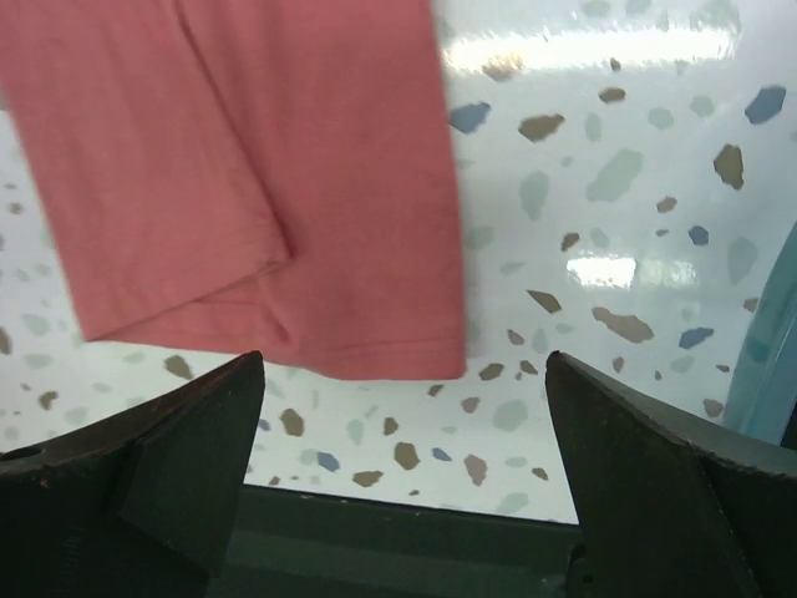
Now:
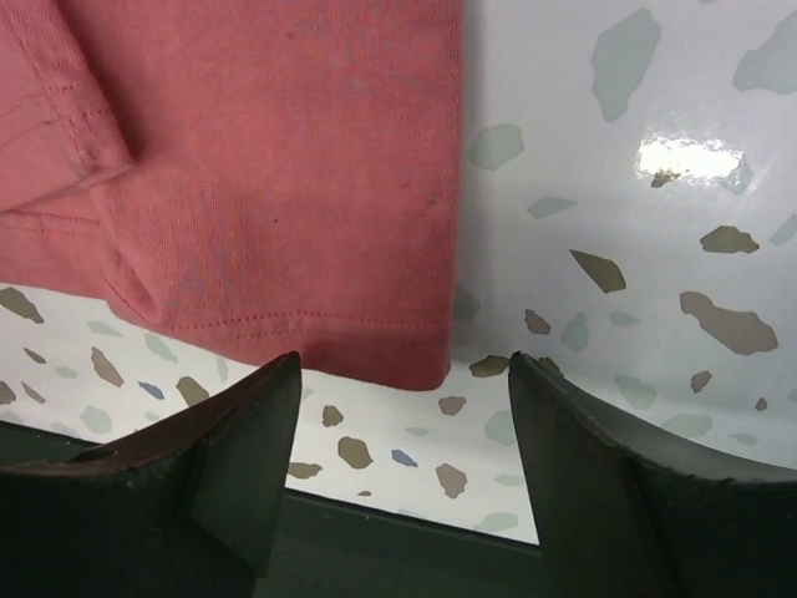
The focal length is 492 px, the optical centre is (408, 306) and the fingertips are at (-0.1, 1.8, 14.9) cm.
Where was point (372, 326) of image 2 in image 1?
[418, 344]
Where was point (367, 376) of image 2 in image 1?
[419, 377]
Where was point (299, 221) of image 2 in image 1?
[375, 286]
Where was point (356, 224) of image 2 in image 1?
[407, 284]
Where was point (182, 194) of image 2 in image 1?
[311, 277]
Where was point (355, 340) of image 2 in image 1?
[408, 355]
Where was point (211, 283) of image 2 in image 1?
[325, 326]
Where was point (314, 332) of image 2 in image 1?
[383, 352]
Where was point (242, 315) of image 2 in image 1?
[342, 345]
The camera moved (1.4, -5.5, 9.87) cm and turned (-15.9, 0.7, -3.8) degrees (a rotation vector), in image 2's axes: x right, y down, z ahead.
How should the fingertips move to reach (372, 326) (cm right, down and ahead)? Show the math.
In image 1: (418, 344)
Lens distortion: small
With the camera's turn undone = (418, 344) rotated by (15.9, -0.7, 3.8) degrees = (414, 207)
Shift in y = 207 − 326 = -119 px
Pixels from centre = 207 − 306 = -99 px
Depth = (focal length × move down − pixels from centre × move ahead) ÷ shift = (492 × (-5.5) − (-99) × 9.87) ÷ (-119) = (-2706 − (-977.13)) ÷ (-119) = -1728.87 ÷ (-119) = 14.5 cm
Right of the camera = (x − centre x) × depth ÷ focal length = (372 − 408) × 14.5 ÷ 492 = -1.1 cm
Down from the camera = (y − centre y) × depth ÷ focal length = (326 − 306) × 14.5 ÷ 492 = 0.6 cm
From the fingertips = (right, down, depth) − fingertips = (-1.1, 0.6, 14.5) − (-0.1, 1.8, 14.9) = (-1.0, -1.2, -0.4) cm
If I closed now, would that point be between the fingertips? maybe
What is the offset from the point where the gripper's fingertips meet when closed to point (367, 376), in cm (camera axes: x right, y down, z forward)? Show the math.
In image 1: (419, 377)
Lens distortion: small
With the camera's turn undone = (419, 377) rotated by (15.9, -0.7, 3.8) degrees = (413, 240)
Shift in y = 240 − 376 = -136 px
Pixels from centre = 240 − 306 = -66 px
Depth = (focal length × move down − pixels from centre × move ahead) ÷ shift = (492 × (-5.5) − (-66) × 9.87) ÷ (-136) = (-2706 − (-651.42)) ÷ (-136) = -2054.58 ÷ (-136) = 15.1 cm
Right of the camera = (x − centre x) × depth ÷ focal length = (367 − 408) × 15.1 ÷ 492 = -1.3 cm
Down from the camera = (y − centre y) × depth ÷ focal length = (376 − 306) × 15.1 ÷ 492 = 2.1 cm
From the fingertips = (right, down, depth) − fingertips = (-1.3, 2.1, 15.1) − (-0.1, 1.8, 14.9) = (-1.2, 0.3, 0.2) cm
If I closed now, would that point be between the fingertips? yes
